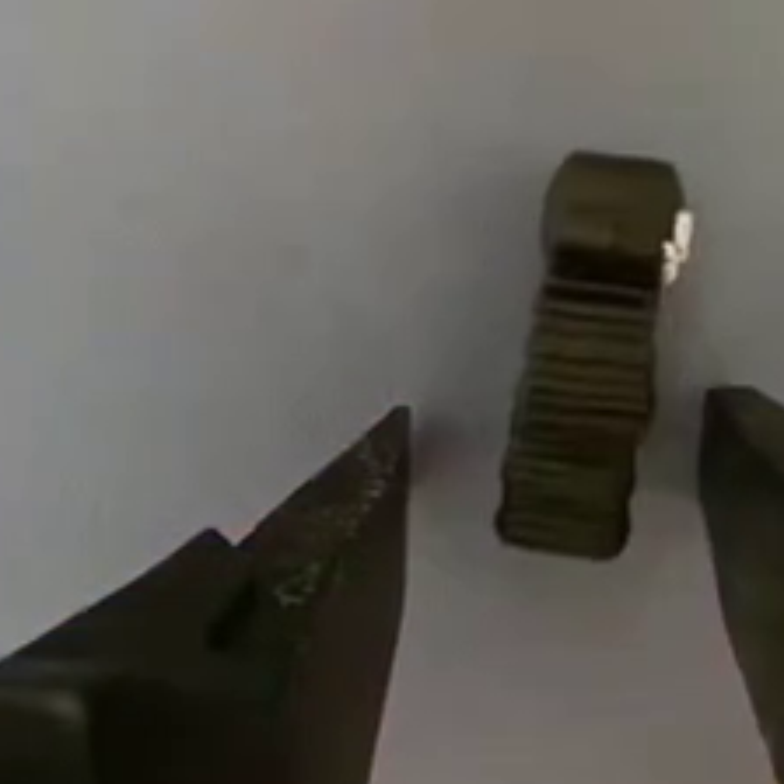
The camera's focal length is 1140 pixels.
Determine whether the black trinket must move left or right to become horizontally centred in the image.
Answer:
Left.
Is the black trinket under 1 inch across? (Y/N)
Answer:
Y.
